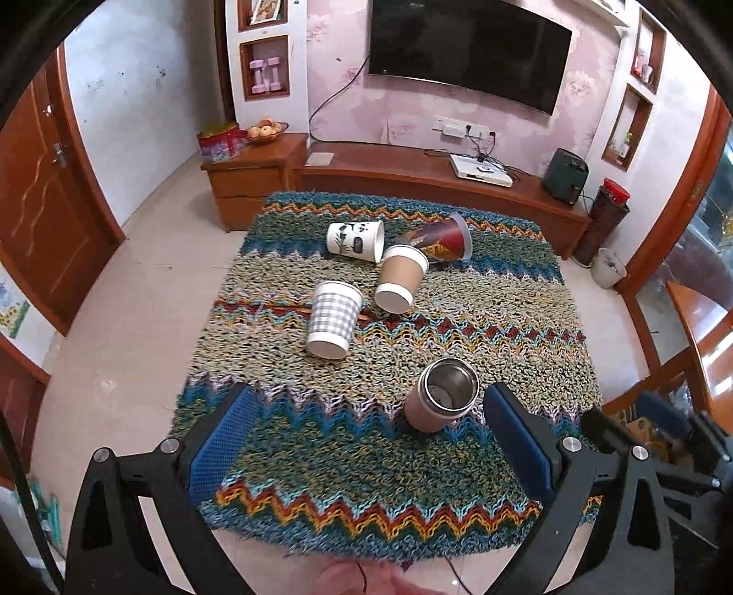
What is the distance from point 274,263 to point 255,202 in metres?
1.069

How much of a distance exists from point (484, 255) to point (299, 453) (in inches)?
18.25

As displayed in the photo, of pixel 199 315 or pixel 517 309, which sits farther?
pixel 199 315

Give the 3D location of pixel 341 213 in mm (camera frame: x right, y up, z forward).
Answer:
(-52, 190, 561)

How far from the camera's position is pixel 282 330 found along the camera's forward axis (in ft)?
1.295

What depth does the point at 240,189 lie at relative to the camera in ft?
4.137

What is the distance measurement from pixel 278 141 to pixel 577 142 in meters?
1.835

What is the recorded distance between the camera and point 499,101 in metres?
1.152

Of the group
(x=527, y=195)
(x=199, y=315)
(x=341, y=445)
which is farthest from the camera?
(x=527, y=195)

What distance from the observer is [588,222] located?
1.271 metres

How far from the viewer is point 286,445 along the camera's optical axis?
30.1 centimetres

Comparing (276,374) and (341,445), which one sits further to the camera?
(276,374)

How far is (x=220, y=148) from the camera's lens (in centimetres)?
106.0

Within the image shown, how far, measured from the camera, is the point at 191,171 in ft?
6.572

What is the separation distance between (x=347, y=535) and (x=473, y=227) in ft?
1.938

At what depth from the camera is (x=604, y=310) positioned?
1302mm

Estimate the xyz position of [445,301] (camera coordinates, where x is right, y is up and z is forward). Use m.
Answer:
(0.124, 0.006, 0.439)

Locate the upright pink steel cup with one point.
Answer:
[441,402]
